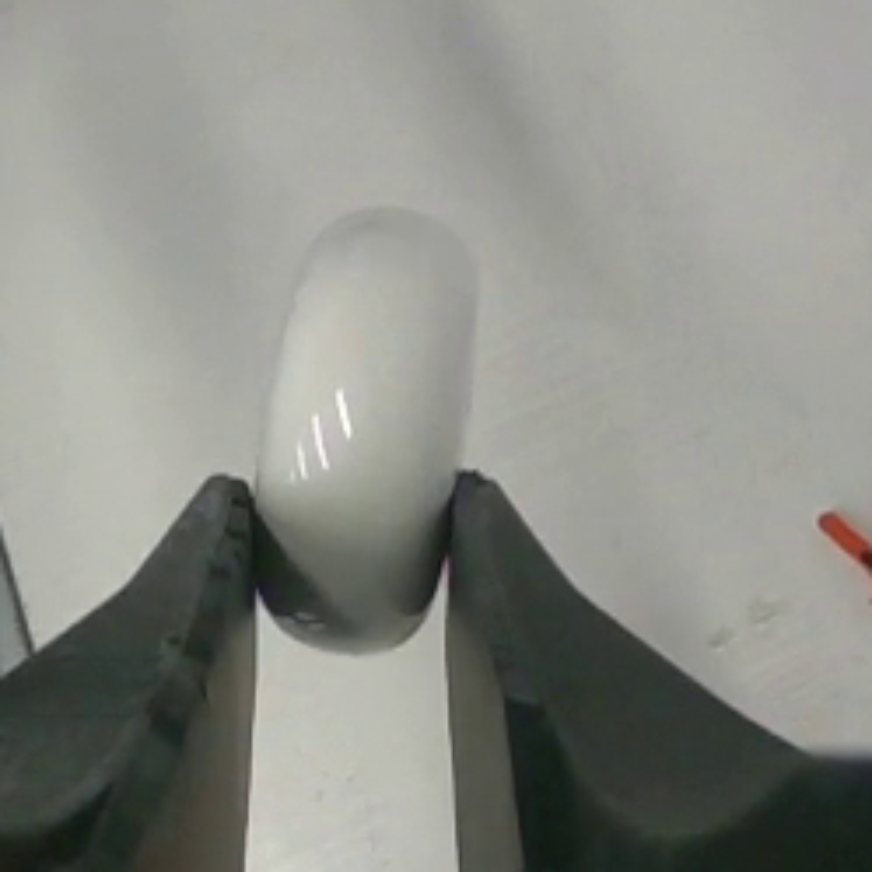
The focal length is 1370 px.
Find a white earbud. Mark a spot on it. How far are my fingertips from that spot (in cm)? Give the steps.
Where the fingertips would meet: at (356, 500), depth ≈ 14.9 cm
White earbud: at (358, 450), depth ≈ 13.1 cm
Ahead = object depth − fingertip depth = 13.1 − 14.9 = -1.8 cm
Right of the fingertips ≈ 0.0 cm
Down from the fingertips ≈ -0.7 cm
Total distance = √(ahead² + right² + down²) = √((-1.8)² + 0.0² + (-0.7)²) = 1.9 cm
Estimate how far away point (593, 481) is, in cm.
38.7
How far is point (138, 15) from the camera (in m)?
0.480
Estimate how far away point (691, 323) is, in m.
0.393
